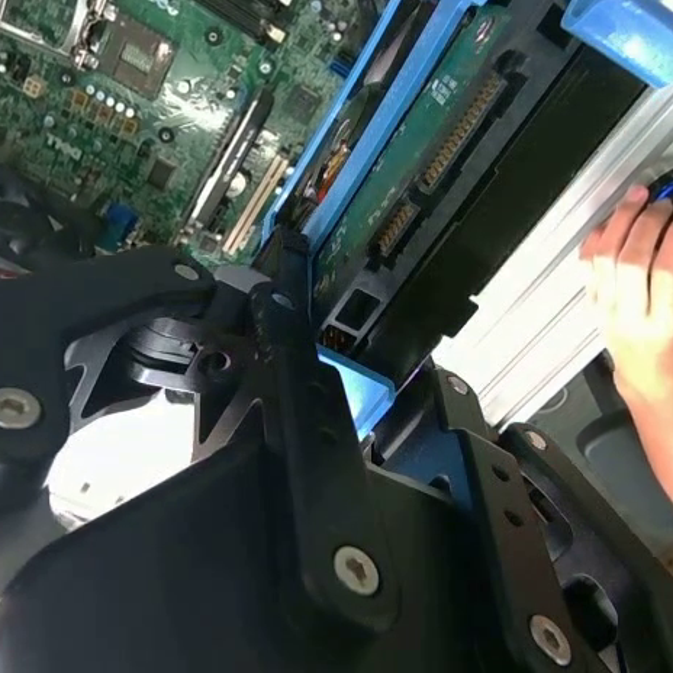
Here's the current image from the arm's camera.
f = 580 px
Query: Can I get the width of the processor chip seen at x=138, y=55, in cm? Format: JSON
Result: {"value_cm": 4.3}
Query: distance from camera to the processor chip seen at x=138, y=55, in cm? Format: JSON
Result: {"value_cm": 38.0}
